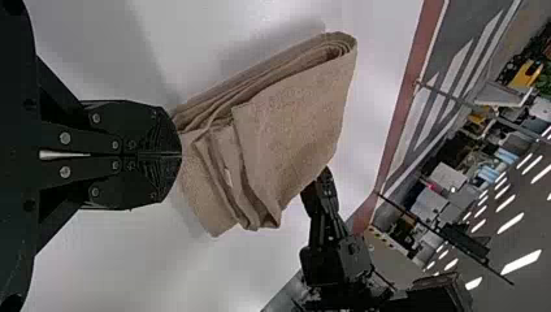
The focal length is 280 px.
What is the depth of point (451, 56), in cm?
359.4
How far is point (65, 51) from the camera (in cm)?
15.3
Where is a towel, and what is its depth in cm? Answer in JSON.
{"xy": [259, 126], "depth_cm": 25.3}
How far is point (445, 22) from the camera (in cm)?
280.6
